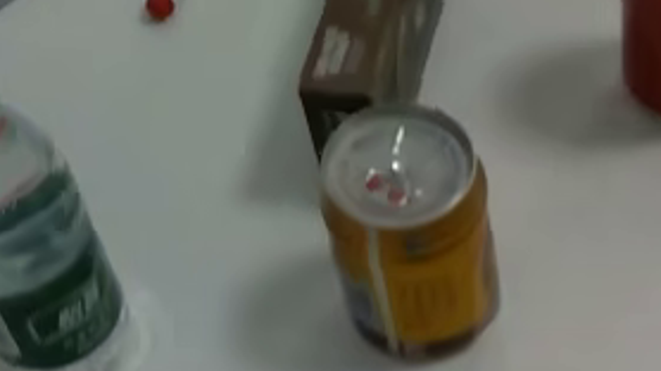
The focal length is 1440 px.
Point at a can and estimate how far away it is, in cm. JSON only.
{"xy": [403, 177], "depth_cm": 45.4}
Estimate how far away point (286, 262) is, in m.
0.543
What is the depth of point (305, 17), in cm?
63.4
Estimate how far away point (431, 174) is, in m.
0.452
